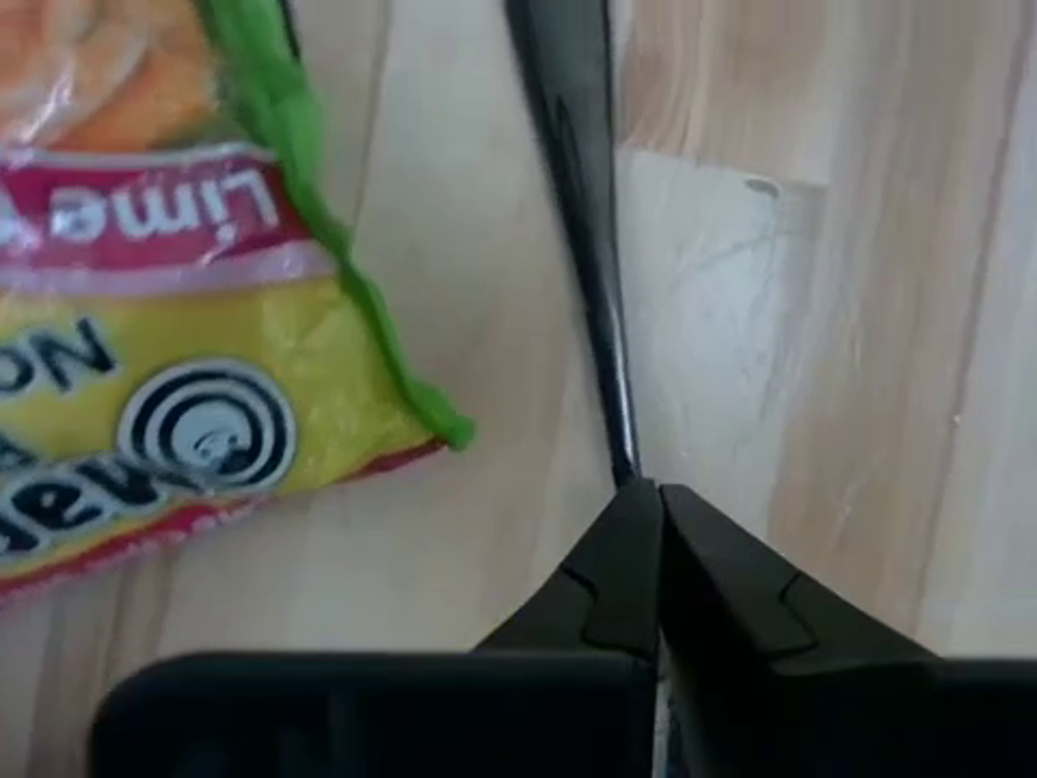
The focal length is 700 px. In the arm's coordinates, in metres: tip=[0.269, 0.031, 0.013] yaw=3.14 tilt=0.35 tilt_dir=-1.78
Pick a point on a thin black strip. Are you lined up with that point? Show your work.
Thin black strip: at (621, 441)
Going straight down, the gripper lands at: (637, 483)
Error right in the picture: about -0.004 m
Error up in the picture: about 0.009 m
Picture right, in the arm's axes = (cos(yaw), sin(yaw)) = (cos(3.14), sin(3.14)) = (-1.000, 0.002)
Picture up, in the arm's axes = (-sin(yaw), cos(yaw)) = (-0.002, -1.000)
Move = error right * picture right + error up * picture up = -0.004 * (-1.000, 0.002) + 0.009 * (-0.002, -1.000) = (0.004, -0.009) m
Target = tip + move = (0.269, 0.031) + (0.004, -0.009) = (0.273, 0.022) m
Distance to move = sqrt(0.004^2 + (-0.009)^2) = 0.010 m
Lined up (within 0.02 m)? 0.010 < 0.02, so yes
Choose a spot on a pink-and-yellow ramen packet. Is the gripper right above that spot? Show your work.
Pink-and-yellow ramen packet: at (98, 325)
Going straight down, the gripper lands at: (637, 483)
Error right in the picture: about -0.079 m
Error up in the picture: about 0.028 m
Picture right, in the arm's axes = (cos(yaw), sin(yaw)) = (cos(3.14), sin(3.14)) = (-1.000, 0.002)
Picture up, in the arm's axes = (-sin(yaw), cos(yaw)) = (-0.002, -1.000)
Move = error right * picture right + error up * picture up = -0.079 * (-1.000, 0.002) + 0.028 * (-0.002, -1.000) = (0.079, -0.028) m
Target = tip + move = (0.269, 0.031) + (0.079, -0.028) = (0.348, 0.003) m
Distance to move = sqrt(0.079^2 + (-0.028)^2) = 0.084 m
Lined up (within 0.02 m)? 0.084 >= 0.02, so no
